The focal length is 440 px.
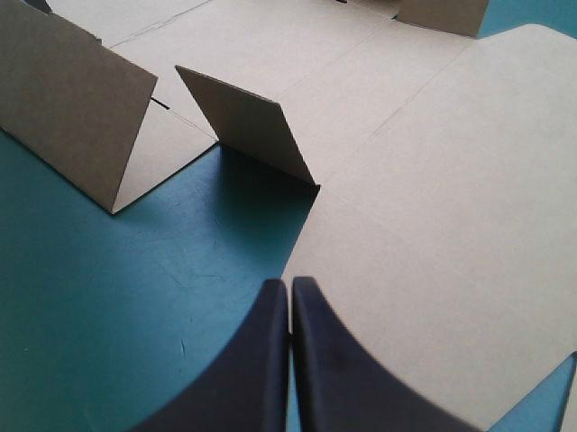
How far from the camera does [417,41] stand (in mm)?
491

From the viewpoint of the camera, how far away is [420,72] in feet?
1.477

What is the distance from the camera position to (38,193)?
1.067ft

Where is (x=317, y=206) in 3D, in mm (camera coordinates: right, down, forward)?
(24, 9, 325)

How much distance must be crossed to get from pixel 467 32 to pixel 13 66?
1.469 ft

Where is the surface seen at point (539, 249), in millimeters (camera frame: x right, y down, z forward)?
(172, 38, 305)

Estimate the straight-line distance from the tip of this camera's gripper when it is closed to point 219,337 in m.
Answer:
0.150

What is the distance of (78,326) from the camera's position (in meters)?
0.258

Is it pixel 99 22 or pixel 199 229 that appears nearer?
pixel 199 229

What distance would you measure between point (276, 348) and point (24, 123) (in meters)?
0.355

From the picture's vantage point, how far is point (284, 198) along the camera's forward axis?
33.0cm

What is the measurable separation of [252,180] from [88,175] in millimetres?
119

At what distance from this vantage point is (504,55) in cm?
47.6

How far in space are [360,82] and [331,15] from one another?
138 millimetres

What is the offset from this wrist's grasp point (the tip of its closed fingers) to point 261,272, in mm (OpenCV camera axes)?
(-17, 19, 166)

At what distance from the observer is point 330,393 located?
67 millimetres

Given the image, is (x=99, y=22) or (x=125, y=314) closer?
(x=125, y=314)

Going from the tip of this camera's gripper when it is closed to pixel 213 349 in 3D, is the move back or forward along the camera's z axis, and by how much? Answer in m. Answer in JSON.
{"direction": "forward", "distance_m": 0.131}

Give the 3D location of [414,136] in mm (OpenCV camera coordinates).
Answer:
(111, -49, 382)

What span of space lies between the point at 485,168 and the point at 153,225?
0.259 metres

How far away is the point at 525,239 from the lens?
31.1 cm

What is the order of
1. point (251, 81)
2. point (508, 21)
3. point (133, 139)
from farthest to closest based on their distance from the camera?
1. point (508, 21)
2. point (251, 81)
3. point (133, 139)

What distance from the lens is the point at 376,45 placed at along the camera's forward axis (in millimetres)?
484

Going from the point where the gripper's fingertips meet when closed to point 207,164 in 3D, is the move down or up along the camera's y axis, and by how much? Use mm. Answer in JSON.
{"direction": "up", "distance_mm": 55}

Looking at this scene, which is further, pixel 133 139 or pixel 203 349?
pixel 133 139

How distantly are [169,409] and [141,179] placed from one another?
11.46 inches

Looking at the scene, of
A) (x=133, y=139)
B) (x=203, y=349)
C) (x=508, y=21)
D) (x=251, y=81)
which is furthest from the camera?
(x=508, y=21)
